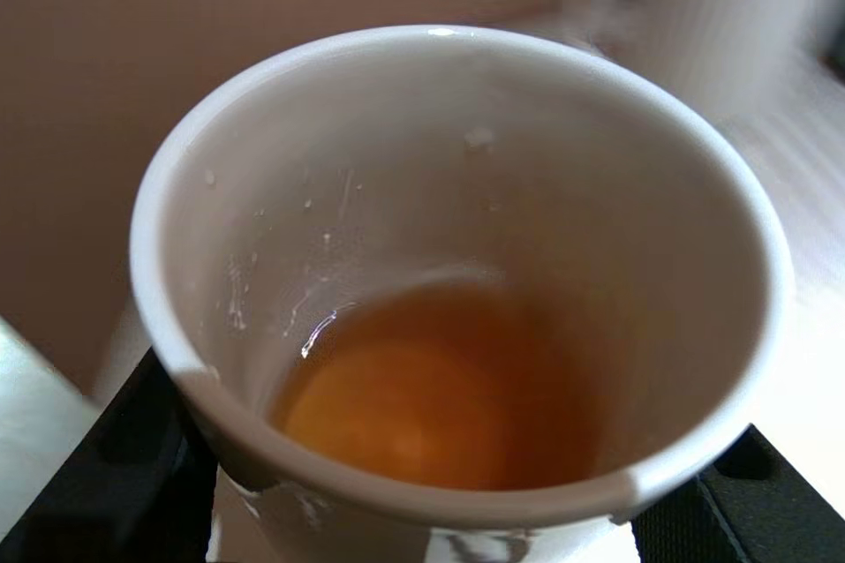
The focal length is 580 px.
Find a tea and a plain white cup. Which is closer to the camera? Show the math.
Tea: at (468, 371), depth ≈ 14.3 cm
Plain white cup: at (413, 155), depth ≈ 11.8 cm
Comparison: 11.8 < 14.3
Answer: plain white cup
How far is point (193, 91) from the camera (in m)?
0.385
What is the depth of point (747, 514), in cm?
7.3
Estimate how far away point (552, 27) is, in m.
0.419
